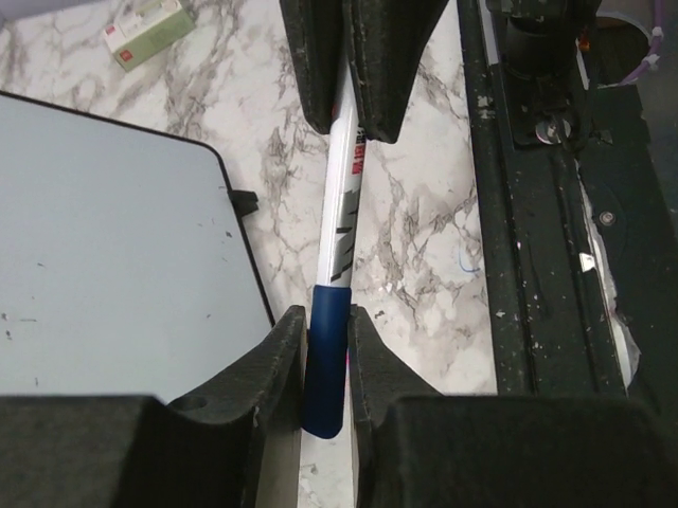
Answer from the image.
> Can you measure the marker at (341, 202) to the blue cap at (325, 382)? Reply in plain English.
Estimated: 4.9 cm.
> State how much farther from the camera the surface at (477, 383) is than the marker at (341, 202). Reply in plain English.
My estimate is 23.3 cm.
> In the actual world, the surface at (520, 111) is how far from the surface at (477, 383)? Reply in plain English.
Estimated: 25.9 cm.
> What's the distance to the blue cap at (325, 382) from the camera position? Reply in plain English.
12.3 cm or so.
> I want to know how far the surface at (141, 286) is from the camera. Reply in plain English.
About 33.7 cm.
